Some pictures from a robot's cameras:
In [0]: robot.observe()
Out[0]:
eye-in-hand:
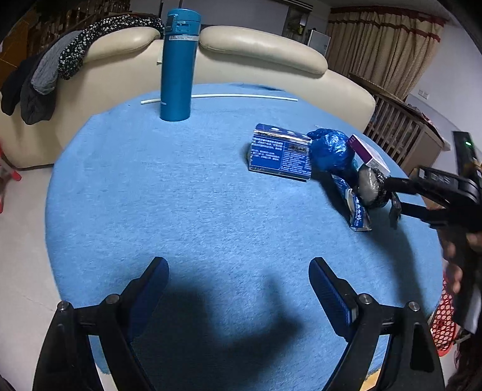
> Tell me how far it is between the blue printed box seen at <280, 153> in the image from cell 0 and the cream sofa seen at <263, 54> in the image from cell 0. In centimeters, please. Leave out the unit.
56.4
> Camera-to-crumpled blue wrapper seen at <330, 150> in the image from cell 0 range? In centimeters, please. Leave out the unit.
23.3
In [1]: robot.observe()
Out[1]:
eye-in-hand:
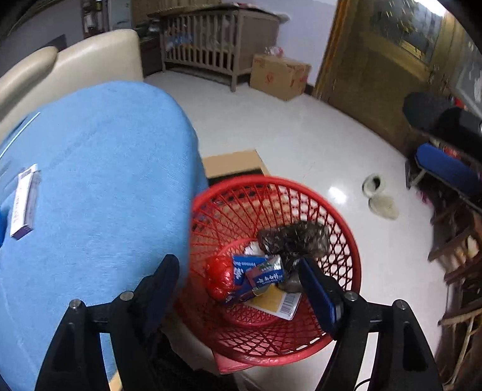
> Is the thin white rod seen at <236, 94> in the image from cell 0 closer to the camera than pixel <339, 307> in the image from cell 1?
no
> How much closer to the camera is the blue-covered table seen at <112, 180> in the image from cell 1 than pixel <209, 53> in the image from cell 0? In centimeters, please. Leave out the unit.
37.6
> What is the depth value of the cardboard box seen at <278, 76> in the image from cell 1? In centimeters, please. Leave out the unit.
151.1
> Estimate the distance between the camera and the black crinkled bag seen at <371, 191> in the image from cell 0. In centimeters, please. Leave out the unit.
21.0
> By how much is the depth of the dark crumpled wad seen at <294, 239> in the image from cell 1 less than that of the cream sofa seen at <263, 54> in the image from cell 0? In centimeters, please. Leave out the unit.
30.1
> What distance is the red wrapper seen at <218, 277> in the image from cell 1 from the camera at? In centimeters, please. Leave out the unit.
25.7
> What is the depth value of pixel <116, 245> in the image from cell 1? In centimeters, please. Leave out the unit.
15.6
